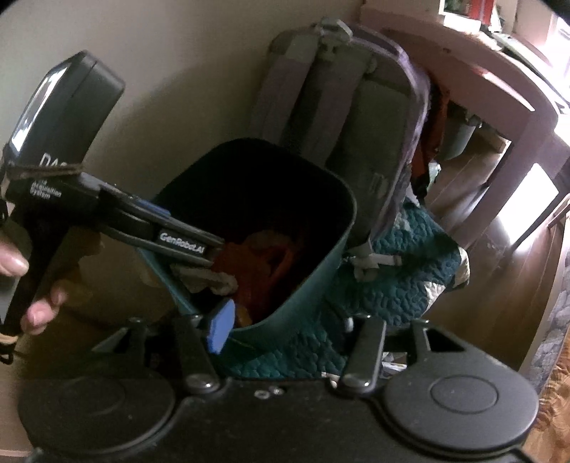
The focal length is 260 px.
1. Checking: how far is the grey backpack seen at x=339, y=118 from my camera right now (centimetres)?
Approx. 34.4 cm.
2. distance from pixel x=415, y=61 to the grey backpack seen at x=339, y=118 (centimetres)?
Approx. 31.3 cm.
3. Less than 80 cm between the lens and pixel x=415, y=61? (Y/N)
Y.
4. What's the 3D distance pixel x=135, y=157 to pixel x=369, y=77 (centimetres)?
Approx. 41.1 cm.
